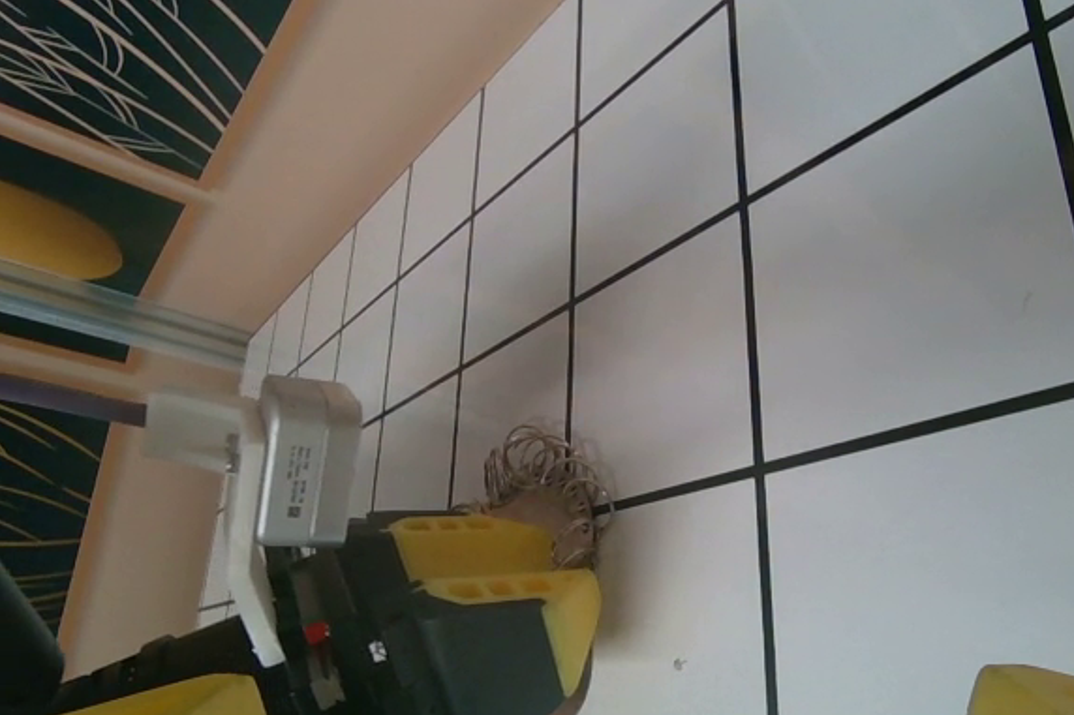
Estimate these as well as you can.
**Is the tile at (919, 273) small enough across to fit a 8.5 inches opening? Yes or no?**
yes

**Could you estimate how far the tile at (919, 273) is from the camera?**
8.2 inches

